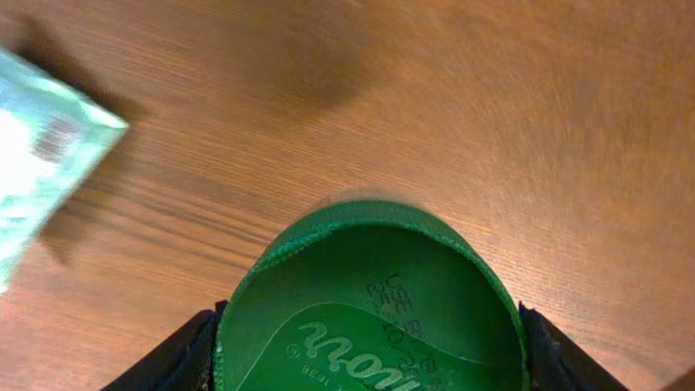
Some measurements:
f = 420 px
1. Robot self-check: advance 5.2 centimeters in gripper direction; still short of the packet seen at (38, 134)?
yes
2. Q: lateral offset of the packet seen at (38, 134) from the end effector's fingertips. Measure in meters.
left 0.165 meters
